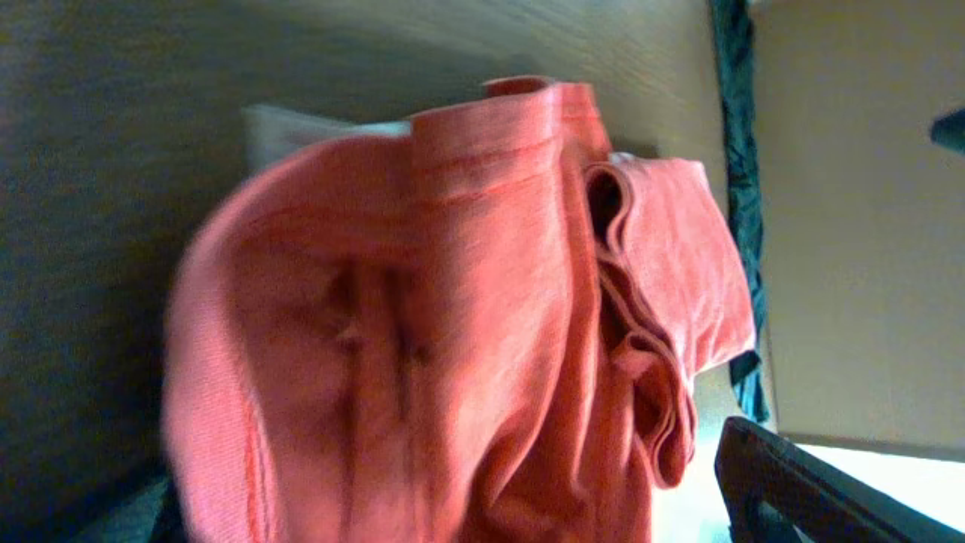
jaw alignment to the fabric at (460, 300) (centimeters; count right and down as positive): -0.4, -2.7
the fabric at (460, 300) forward separation from fingertips along the gripper's axis (centimeters): 1.0
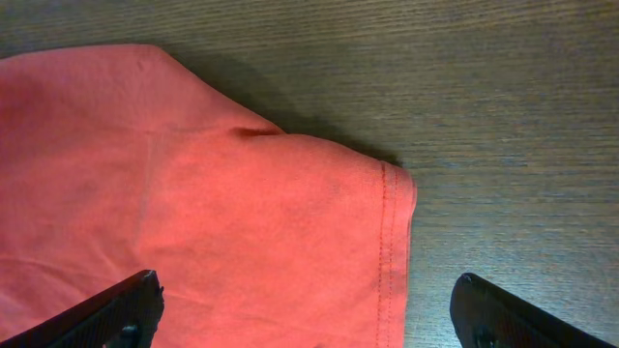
the red fabric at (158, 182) forward separation from fingertips along the gripper's axis (centimeters): 10.0
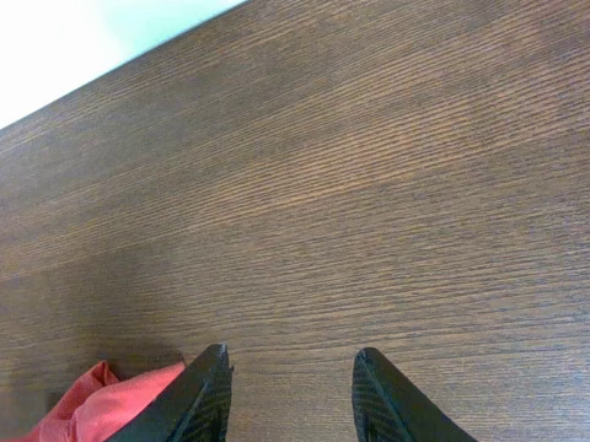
the red fabric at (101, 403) forward separation from fingertips along the gripper's axis (centimeters): 13.0
